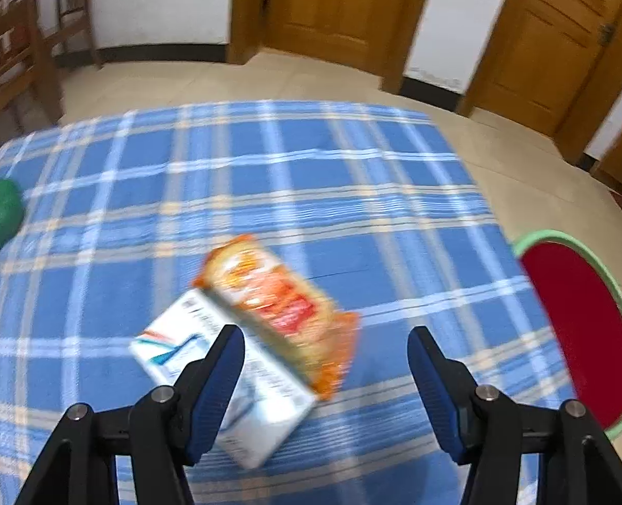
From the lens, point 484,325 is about 19 cm away.
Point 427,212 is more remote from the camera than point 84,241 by 5 cm.
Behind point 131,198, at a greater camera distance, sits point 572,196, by 109 cm.
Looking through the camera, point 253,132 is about 28 cm away.
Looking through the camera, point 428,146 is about 31 cm away.
